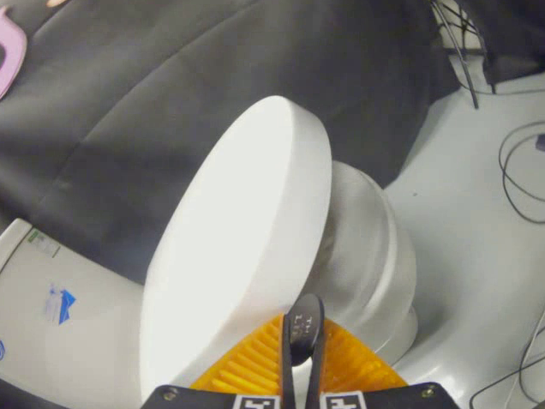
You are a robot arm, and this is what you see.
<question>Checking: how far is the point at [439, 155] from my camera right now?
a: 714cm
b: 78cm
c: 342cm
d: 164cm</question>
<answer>b: 78cm</answer>
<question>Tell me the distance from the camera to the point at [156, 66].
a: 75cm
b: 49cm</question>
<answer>b: 49cm</answer>
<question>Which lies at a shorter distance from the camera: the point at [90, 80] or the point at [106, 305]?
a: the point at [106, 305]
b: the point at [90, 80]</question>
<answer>a: the point at [106, 305]</answer>
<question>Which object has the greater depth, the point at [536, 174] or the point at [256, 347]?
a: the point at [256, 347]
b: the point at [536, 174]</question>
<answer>b: the point at [536, 174]</answer>
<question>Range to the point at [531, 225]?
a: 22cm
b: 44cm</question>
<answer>b: 44cm</answer>
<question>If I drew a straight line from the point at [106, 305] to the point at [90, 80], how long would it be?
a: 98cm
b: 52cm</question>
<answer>b: 52cm</answer>
